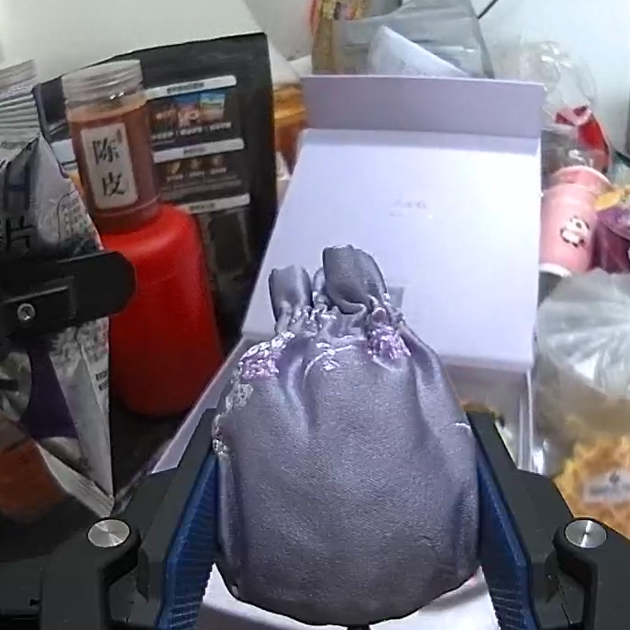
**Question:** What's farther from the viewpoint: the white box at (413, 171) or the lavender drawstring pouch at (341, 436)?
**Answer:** the white box

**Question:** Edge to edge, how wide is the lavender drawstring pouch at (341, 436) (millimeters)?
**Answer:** about 47 millimeters

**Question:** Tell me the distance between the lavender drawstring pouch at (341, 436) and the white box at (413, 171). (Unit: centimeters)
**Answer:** about 41.6 centimeters

